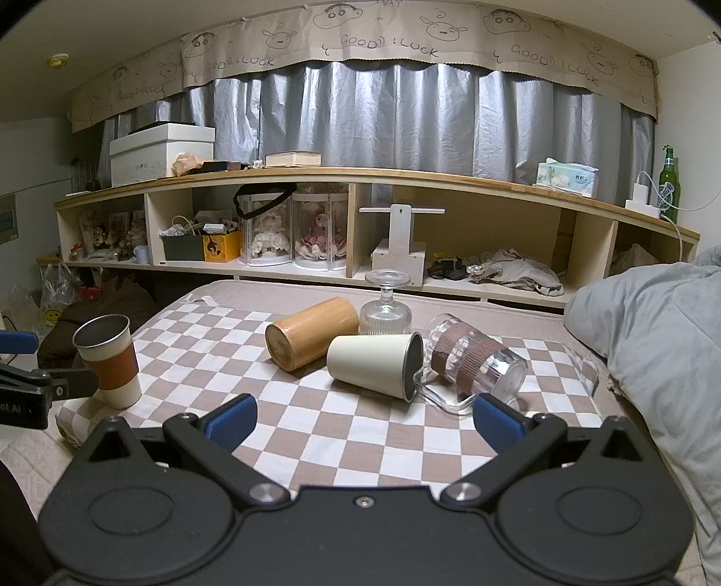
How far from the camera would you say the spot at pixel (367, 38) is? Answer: About 83.8 cm
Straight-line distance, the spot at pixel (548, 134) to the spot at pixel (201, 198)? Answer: About 128.9 cm
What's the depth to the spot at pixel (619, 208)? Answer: About 66.4 cm
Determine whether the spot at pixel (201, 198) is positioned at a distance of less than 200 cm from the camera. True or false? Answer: True
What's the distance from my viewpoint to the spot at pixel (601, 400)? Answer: About 50.0 cm
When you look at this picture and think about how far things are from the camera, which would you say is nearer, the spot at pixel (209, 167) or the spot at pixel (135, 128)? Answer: The spot at pixel (209, 167)
